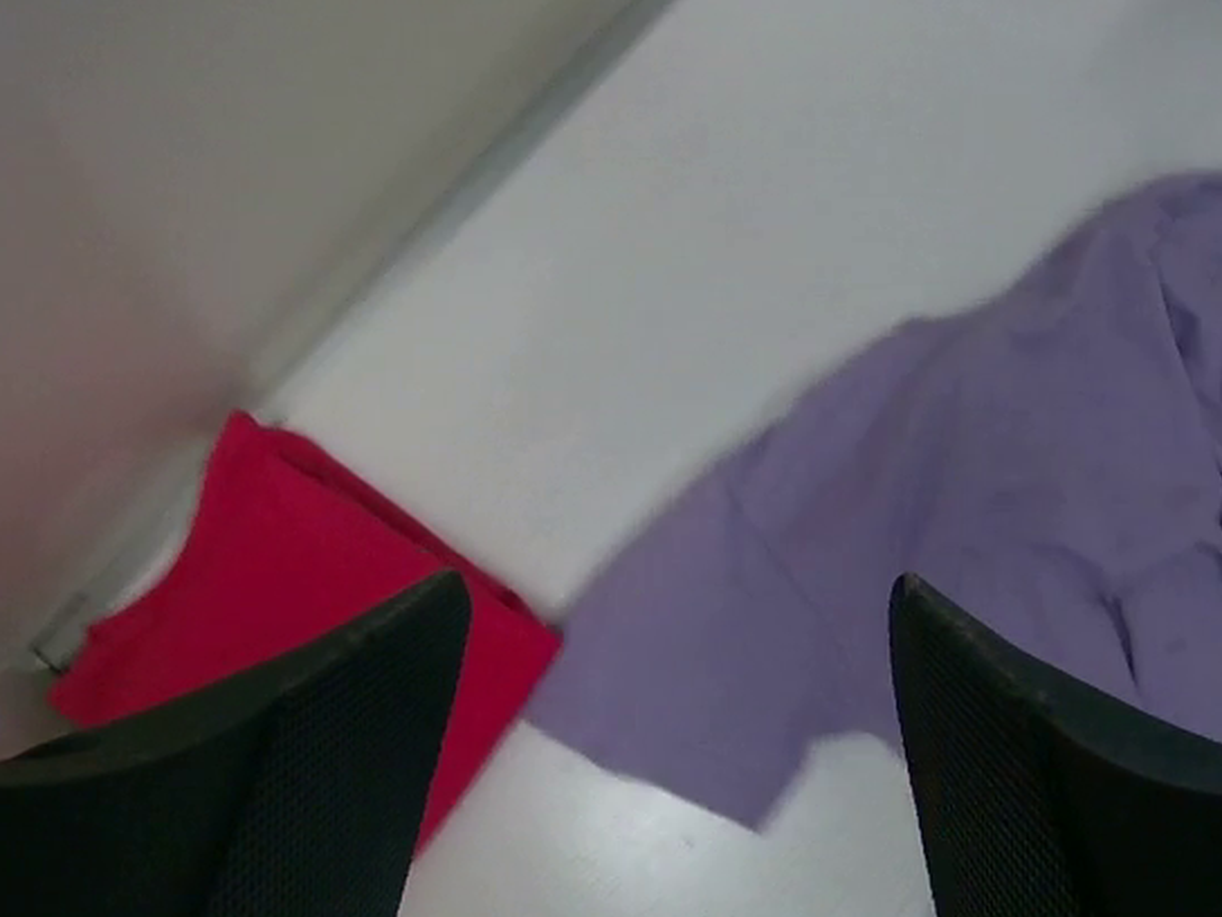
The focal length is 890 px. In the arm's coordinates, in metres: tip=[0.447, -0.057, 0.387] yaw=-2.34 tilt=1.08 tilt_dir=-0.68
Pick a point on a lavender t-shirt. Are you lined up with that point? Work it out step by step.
Lavender t-shirt: at (1108, 457)
Where the gripper would land if lowered vertically: (795, 638)
Offset right in the image ≈ 0.174 m
Offset up in the image ≈ 0.100 m
Image right, in the arm's axes = (cos(yaw), sin(yaw)) = (cos(-2.34), sin(-2.34)) = (-0.696, -0.718)
Image up, in the arm's axes = (-sin(yaw), cos(yaw)) = (0.718, -0.696)
Move = offset right × image right + offset up × image up = 0.174 × (-0.696, -0.718) + 0.100 × (0.718, -0.696) = (-0.049, -0.195) m
New position = tip + move = (0.447, -0.057) + (-0.049, -0.195) = (0.398, -0.252) m
Length of the move = √((-0.049)² + (-0.195)²) = 0.201 m
Lined up (within 0.02 m)? 0.201 ≥ 0.02, so no
